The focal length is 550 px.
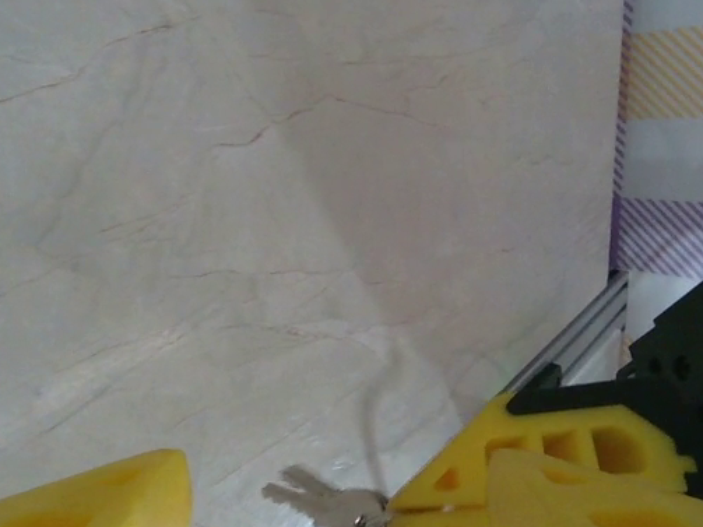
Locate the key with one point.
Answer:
[322,503]

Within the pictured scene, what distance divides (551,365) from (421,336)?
0.743ft

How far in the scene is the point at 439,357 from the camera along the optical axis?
364 millimetres

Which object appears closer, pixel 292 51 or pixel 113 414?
pixel 113 414

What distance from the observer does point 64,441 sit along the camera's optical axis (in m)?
0.185

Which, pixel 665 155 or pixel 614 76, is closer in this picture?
pixel 614 76

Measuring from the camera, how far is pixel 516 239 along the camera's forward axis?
422 mm

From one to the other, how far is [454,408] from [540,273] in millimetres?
148

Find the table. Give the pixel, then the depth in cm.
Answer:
(176,143), 19.9 cm

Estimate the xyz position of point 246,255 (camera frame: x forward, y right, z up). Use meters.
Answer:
(0.231, -0.044, 0.004)

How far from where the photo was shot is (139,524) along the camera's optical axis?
70mm

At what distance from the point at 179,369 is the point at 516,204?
0.949 feet

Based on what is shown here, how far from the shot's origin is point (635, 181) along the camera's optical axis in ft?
2.039

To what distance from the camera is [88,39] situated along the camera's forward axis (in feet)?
0.561

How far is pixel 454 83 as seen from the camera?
32.7cm

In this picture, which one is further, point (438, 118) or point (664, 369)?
point (438, 118)

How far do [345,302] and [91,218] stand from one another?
0.453ft

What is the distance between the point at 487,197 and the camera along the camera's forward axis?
379 mm

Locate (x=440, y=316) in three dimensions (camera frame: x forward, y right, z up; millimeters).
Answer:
(357, 58, -34)
